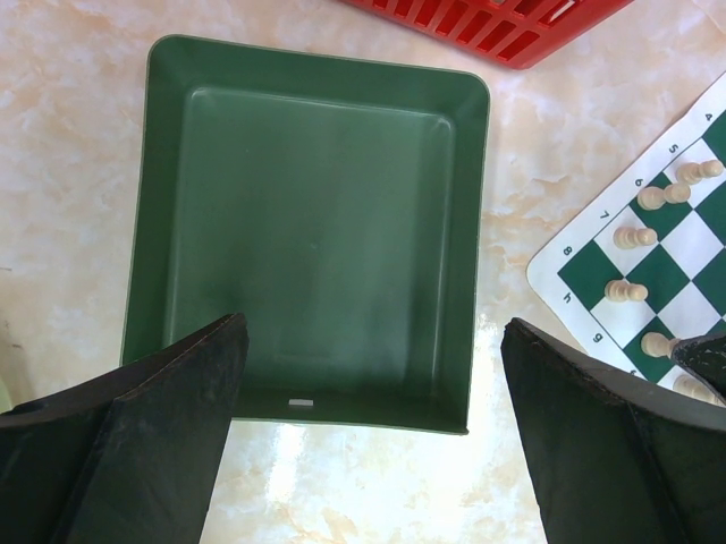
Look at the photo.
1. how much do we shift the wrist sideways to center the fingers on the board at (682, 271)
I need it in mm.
My estimate is 226 mm to the right.
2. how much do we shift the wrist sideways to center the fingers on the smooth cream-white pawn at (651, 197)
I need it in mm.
My estimate is 195 mm to the right.
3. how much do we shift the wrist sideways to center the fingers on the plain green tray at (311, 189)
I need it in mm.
My estimate is 40 mm to the left.
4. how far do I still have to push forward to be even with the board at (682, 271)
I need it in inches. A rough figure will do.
It's 5 in.
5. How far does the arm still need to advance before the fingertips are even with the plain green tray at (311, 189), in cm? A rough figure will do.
15 cm in the pointing direction.
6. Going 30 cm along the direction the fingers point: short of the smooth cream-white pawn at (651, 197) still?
no
